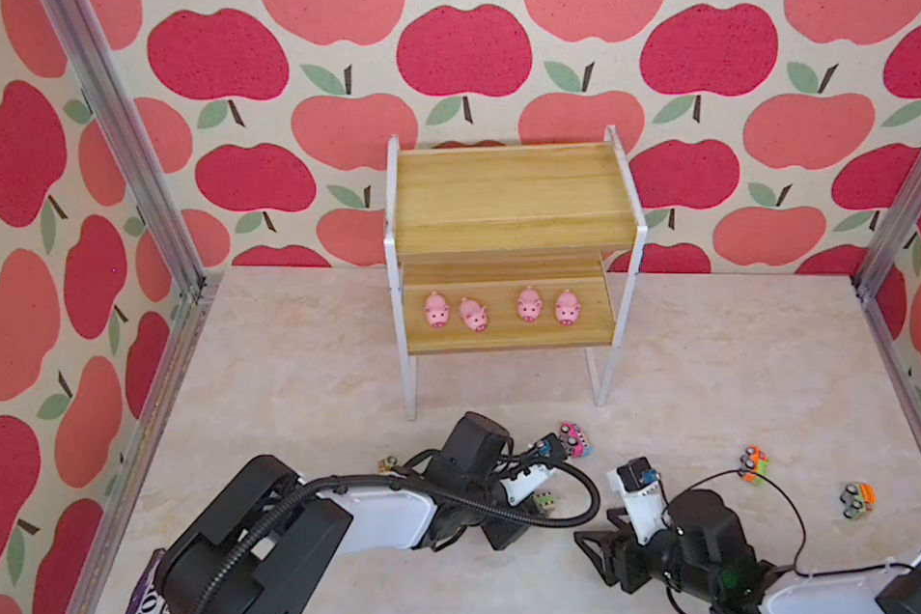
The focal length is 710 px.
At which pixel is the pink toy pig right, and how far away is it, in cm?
(436, 311), 94.3 cm
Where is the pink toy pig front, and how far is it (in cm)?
(567, 306), 95.0 cm
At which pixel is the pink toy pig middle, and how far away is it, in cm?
(474, 316), 93.6 cm
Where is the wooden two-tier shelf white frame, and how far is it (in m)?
(493, 247), 0.802 m
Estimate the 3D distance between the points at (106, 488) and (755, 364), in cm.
99.3
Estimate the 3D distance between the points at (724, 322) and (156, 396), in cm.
93.6
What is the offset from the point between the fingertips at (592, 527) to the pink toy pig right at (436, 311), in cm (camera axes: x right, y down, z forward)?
-20.2, -27.9, 3.6
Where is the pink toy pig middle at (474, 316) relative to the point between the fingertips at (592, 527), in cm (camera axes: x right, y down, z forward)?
-15.2, -27.3, 2.8
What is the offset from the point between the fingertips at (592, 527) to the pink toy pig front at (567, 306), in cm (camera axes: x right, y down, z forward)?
-2.8, -28.6, 4.3
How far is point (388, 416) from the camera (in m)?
1.060
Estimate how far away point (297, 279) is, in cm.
123.6
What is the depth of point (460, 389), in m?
1.087
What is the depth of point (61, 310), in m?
0.907
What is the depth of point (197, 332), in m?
1.186
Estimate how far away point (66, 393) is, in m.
0.914
